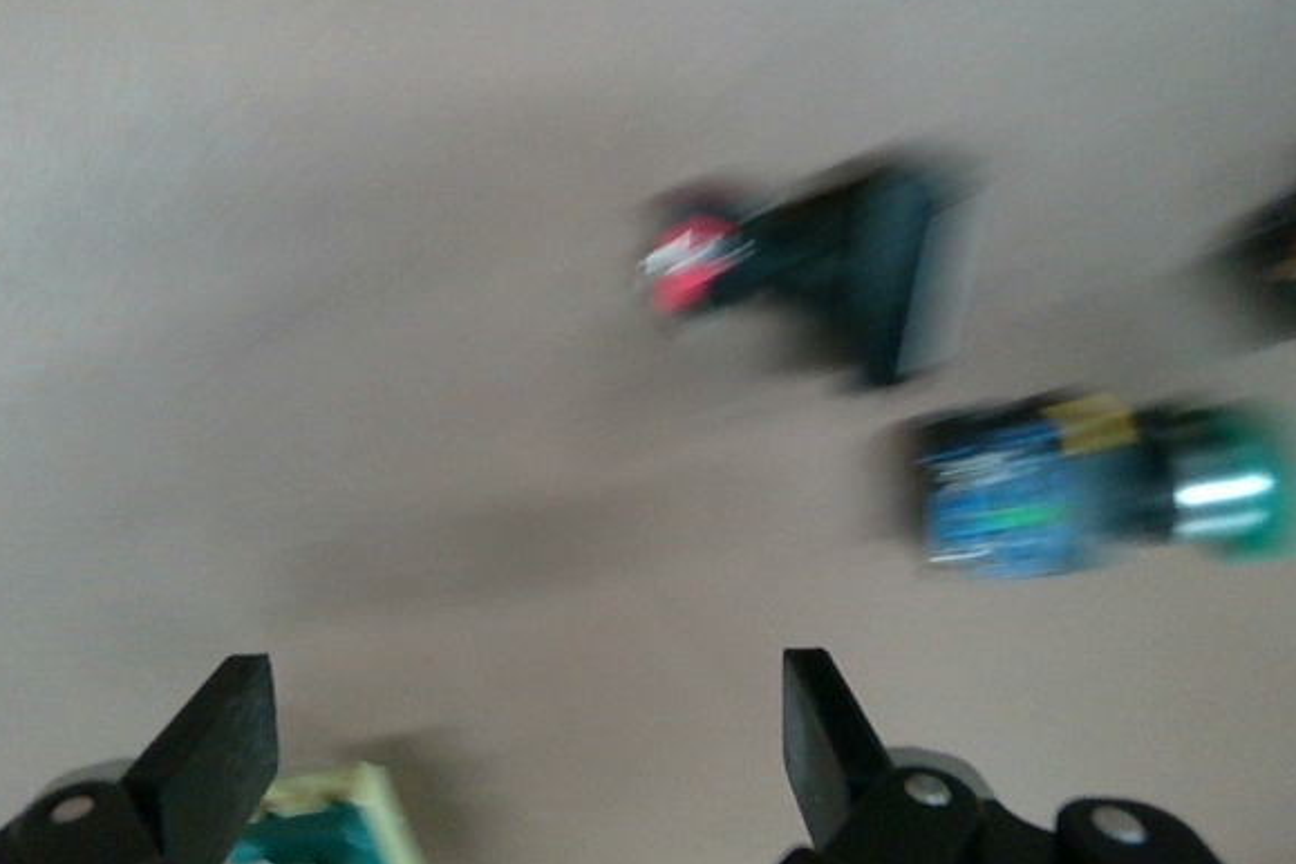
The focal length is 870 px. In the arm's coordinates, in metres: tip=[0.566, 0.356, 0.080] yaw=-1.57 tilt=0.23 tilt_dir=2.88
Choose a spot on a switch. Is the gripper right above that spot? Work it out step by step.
Switch: at (325, 829)
Going straight down, the gripper lands at: (561, 476)
Error right in the image: about -0.071 m
Error up in the image: about -0.108 m
Image right, in the arm's axes = (cos(yaw), sin(yaw)) = (cos(-1.57), sin(-1.57)) = (0.001, -1.000)
Image up, in the arm's axes = (-sin(yaw), cos(yaw)) = (1.000, 0.001)
Move = error right * image right + error up * image up = -0.071 * (0.001, -1.000) + (-0.108) * (1.000, 0.001) = (-0.108, 0.071) m
New position = tip + move = (0.566, 0.356) + (-0.108, 0.071) = (0.458, 0.427) m
Length of the move = sqrt((-0.108)^2 + 0.071^2) = 0.129 m
Lined up (within 0.02 m)? 0.129 >= 0.02, so no
